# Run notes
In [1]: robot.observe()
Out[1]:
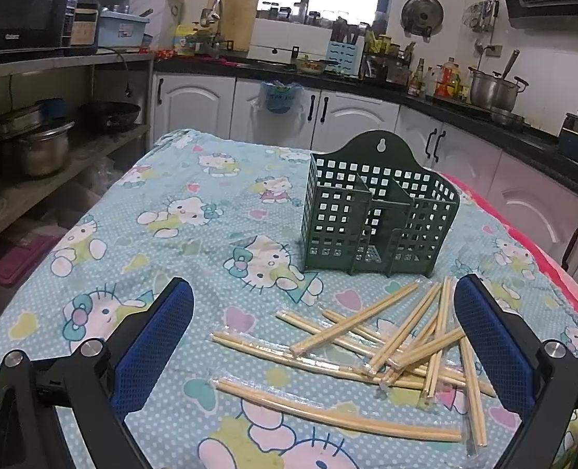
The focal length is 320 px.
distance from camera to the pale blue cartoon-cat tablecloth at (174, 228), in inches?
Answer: 16.0 in
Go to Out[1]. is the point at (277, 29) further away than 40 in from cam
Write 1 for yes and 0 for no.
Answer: 1
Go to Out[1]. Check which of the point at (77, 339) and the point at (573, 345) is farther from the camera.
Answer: the point at (573, 345)
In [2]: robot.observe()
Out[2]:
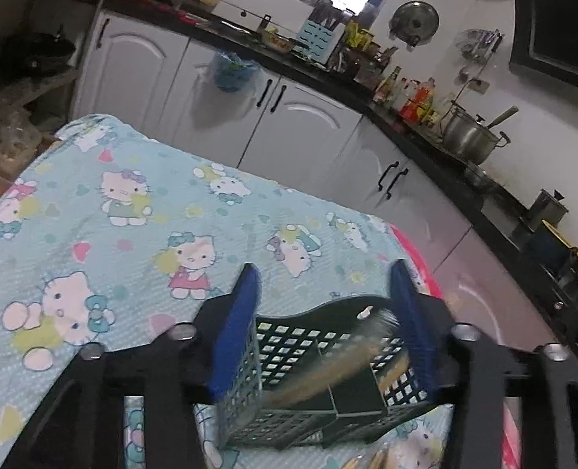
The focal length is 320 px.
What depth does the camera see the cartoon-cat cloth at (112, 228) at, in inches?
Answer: 14.6 in
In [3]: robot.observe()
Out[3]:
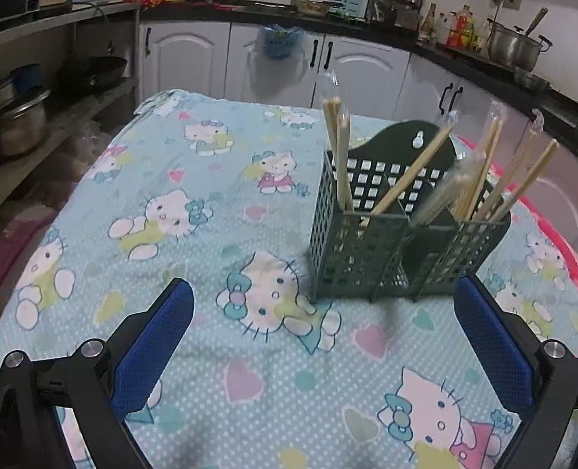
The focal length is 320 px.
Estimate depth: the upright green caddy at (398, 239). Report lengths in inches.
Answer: 9.9 in
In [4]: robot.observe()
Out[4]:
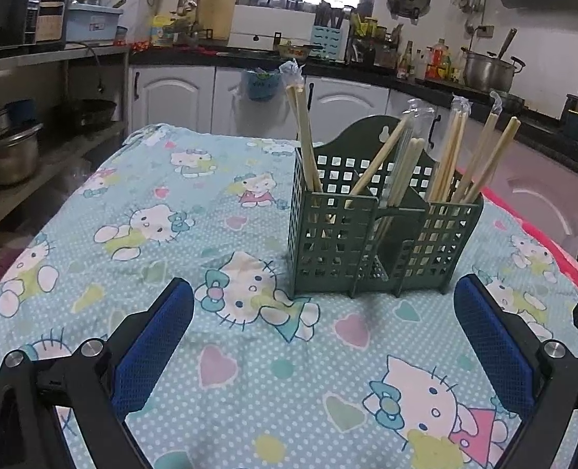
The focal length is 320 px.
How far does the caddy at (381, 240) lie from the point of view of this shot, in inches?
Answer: 11.0 in
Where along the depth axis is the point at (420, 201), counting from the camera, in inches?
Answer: 10.6 in
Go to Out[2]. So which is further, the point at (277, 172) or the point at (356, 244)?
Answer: the point at (277, 172)
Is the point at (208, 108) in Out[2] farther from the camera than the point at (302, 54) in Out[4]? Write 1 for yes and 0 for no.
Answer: 0
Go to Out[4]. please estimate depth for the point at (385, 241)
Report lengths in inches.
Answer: 11.1 in
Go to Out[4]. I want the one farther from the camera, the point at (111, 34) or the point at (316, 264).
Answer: the point at (111, 34)
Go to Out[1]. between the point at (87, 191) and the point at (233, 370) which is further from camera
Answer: the point at (87, 191)
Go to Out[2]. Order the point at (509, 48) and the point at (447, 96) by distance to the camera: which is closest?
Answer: the point at (509, 48)
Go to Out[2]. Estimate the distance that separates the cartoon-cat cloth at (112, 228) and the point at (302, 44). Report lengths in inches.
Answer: 55.8 in
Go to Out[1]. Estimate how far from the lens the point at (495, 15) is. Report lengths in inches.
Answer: 49.2 in
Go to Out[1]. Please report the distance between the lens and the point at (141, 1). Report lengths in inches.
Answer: 51.1 in
